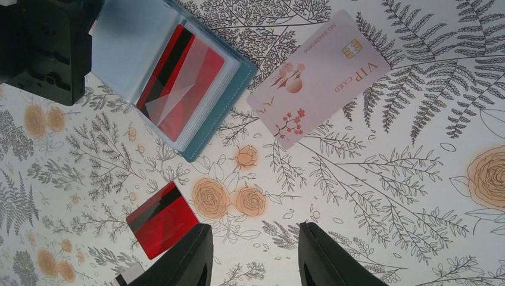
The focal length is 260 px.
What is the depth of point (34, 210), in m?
0.34
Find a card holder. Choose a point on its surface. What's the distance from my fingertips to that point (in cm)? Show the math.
Where the fingertips would meet: pixel (258, 236), depth ≈ 9.5 cm
Card holder: pixel (165, 62), depth ≈ 21.9 cm
Ahead = object depth - fingertip depth = 21.9 - 9.5 = 12.4 cm
Right of the fingertips ≈ -7.7 cm
Down from the fingertips ≈ -10.5 cm
Distance = √(ahead² + right² + down²) = √(12.4² + (-7.7)² + (-10.5)²) = 18.0 cm
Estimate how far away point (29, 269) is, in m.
0.37
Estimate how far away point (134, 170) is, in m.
0.27
